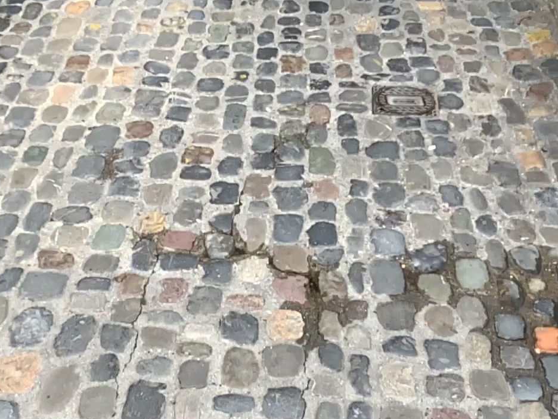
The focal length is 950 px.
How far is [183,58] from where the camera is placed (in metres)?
3.26

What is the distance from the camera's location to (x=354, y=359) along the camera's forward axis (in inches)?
83.3

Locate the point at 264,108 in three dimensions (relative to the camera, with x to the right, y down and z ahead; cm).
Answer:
(-5, -32, 300)

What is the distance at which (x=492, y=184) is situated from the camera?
106 inches

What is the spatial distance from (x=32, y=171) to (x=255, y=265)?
0.76 meters

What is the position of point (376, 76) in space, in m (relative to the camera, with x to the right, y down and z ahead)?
(0.32, -0.44, 3.18)

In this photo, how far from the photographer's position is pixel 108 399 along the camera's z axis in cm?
198

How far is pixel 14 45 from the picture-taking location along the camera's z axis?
131 inches

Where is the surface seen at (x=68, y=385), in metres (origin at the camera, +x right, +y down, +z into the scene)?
(-0.45, 0.38, 2.01)

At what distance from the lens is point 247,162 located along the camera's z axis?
108 inches

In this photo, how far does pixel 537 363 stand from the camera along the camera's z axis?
2.13 metres

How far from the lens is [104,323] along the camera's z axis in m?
2.18

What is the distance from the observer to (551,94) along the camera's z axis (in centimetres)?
306
